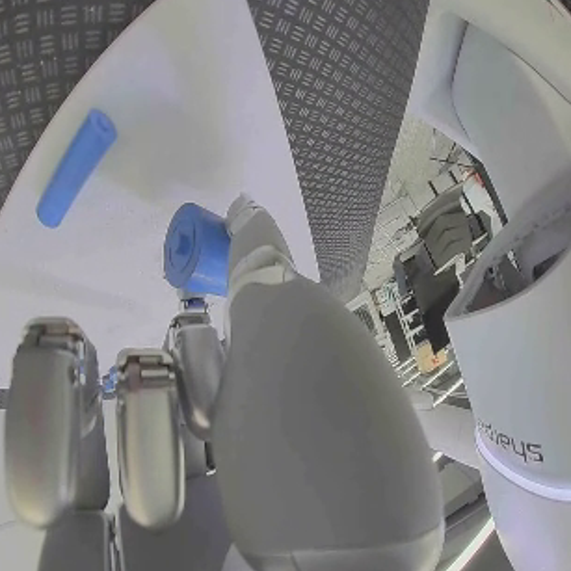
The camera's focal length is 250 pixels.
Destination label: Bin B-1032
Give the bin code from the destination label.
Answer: B-1032
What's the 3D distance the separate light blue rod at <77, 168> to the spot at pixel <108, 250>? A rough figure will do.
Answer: 7 centimeters
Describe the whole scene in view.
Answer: A grey and silver robotic hand reaches over a white surface, with its fingers at a short blue cylinder. A longer blue rod lies nearby on the same surface. Dark patterned material borders the surface, and a white robot body and a cluttered room are visible on the right.
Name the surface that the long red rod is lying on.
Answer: The rod is blue; it's on a white surface.
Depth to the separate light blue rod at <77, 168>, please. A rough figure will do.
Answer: 8 centimeters
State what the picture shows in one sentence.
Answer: A robotic hand is at a short blue cylinder above a white surface, with a blue rod lying nearby.
